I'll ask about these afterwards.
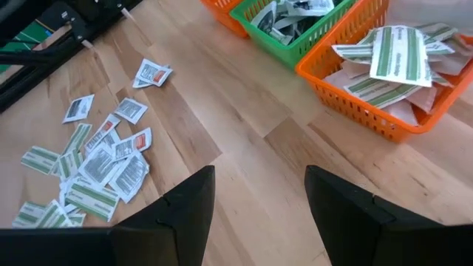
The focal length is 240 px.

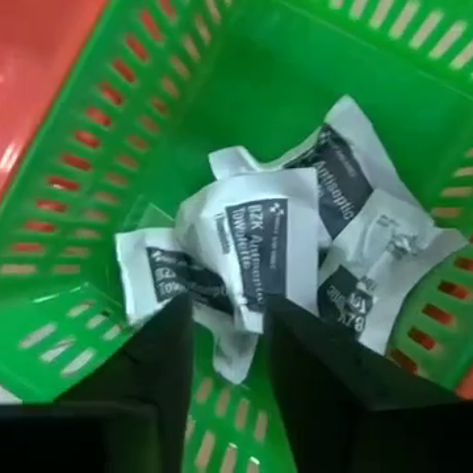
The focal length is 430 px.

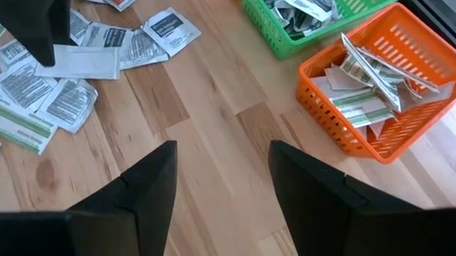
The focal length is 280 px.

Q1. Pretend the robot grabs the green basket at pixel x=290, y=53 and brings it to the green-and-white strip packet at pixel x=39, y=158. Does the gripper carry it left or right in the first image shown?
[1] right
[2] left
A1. [2] left

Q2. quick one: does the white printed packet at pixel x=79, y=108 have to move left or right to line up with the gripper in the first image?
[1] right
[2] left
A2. [1] right

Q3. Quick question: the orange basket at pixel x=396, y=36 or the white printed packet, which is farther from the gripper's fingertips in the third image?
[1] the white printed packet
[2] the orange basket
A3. [2] the orange basket

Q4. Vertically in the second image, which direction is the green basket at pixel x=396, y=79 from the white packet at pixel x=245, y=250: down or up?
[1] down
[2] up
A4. [2] up

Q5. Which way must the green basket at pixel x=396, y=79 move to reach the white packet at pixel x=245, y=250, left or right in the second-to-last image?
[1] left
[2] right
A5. [1] left

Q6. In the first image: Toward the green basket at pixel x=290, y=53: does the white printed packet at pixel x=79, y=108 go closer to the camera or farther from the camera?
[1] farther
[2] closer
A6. [2] closer

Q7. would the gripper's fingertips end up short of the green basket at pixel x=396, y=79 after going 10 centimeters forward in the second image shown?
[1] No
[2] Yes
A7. [1] No

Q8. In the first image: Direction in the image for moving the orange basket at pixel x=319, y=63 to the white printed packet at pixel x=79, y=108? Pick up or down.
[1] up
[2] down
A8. [2] down

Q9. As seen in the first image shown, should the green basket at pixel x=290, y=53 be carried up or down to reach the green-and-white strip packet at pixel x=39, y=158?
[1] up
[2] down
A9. [2] down

